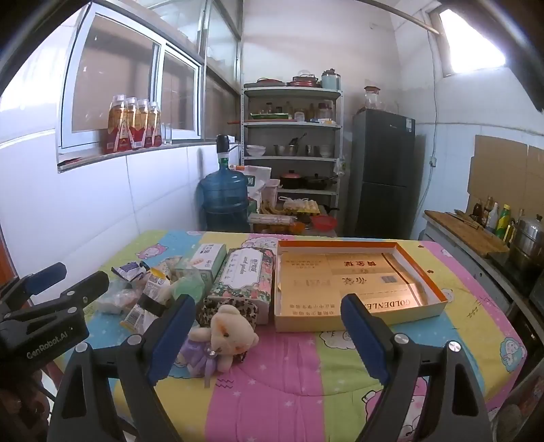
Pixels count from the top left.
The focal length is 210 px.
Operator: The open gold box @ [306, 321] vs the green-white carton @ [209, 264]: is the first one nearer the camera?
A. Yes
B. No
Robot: A
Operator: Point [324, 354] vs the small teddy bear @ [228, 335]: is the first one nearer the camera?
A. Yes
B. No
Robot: B
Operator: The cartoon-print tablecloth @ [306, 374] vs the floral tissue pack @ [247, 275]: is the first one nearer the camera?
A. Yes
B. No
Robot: A
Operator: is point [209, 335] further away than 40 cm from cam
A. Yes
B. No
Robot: B
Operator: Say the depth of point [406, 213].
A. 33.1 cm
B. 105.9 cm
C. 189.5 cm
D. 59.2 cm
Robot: C
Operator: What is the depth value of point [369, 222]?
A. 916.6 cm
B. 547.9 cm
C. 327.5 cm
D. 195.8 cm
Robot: D
